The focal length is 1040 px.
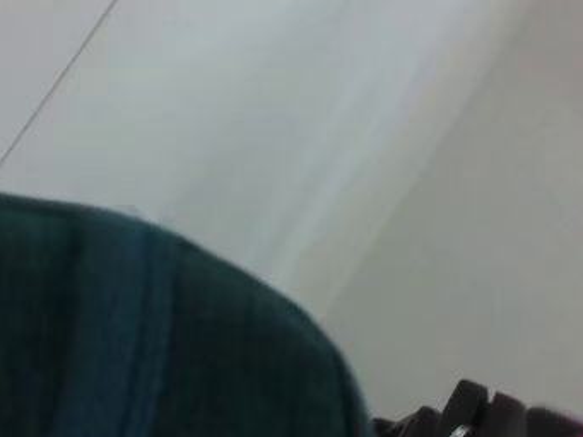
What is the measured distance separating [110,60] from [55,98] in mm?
57

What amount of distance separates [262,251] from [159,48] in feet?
1.431

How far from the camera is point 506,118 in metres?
1.623

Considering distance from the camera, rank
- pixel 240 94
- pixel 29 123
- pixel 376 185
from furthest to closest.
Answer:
pixel 376 185, pixel 240 94, pixel 29 123

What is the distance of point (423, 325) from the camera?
4.942 feet

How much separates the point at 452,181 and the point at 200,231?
2.182ft

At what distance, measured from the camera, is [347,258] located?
1.489m

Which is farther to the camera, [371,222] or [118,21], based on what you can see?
[371,222]

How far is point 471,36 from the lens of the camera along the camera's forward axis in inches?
58.19

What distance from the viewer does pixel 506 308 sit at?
1519 mm

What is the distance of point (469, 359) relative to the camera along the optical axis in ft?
4.892

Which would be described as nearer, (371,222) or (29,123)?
(29,123)

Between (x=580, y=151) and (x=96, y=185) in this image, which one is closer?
(x=96, y=185)

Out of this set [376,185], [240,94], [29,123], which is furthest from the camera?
[376,185]

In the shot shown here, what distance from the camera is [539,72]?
5.420 ft

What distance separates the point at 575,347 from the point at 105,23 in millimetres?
1006

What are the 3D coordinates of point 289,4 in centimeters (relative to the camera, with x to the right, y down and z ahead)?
(-0.2, -19.0, 93.6)

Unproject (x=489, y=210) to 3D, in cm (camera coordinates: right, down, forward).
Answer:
(29.0, -1.0, 156.7)

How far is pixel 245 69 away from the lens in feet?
3.007

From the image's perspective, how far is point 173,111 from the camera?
2.764 ft

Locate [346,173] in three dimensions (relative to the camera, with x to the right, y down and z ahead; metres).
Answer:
(0.067, -0.056, 1.300)

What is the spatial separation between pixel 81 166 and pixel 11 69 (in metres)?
0.136

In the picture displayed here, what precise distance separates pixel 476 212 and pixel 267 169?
0.575m
